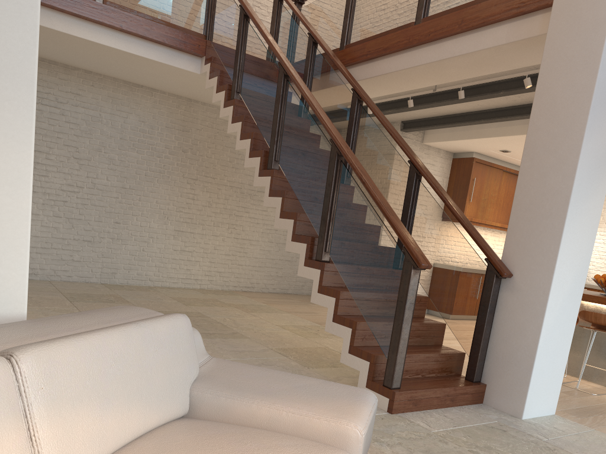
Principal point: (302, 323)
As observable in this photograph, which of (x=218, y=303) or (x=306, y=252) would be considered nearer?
(x=306, y=252)

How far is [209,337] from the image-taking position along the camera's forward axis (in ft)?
16.6

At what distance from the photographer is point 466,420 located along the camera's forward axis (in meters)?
3.63

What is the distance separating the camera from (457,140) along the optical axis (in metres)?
7.82

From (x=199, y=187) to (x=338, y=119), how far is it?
322cm

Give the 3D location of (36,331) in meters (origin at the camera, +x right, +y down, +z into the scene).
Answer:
(-0.80, 0.02, 1.55)

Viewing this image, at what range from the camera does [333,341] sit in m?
5.69

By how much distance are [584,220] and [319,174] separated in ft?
6.76

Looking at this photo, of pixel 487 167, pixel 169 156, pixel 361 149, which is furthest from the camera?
pixel 487 167

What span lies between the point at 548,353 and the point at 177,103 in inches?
249

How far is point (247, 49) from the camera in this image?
544 centimetres

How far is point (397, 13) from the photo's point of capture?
5.28m

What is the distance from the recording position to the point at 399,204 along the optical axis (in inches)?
189

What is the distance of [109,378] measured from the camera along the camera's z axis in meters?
1.57

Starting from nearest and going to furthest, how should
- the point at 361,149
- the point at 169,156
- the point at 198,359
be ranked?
1. the point at 198,359
2. the point at 361,149
3. the point at 169,156

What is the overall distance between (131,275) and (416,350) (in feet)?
17.1

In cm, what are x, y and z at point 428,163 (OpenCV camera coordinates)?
(209, -265, 856)

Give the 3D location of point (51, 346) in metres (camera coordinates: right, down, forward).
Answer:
(-0.67, 0.06, 1.38)

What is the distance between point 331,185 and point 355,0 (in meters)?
3.09

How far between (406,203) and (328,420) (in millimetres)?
3255

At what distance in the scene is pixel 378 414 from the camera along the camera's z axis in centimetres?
350

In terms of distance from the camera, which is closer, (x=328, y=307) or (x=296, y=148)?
(x=328, y=307)

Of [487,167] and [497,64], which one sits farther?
[487,167]
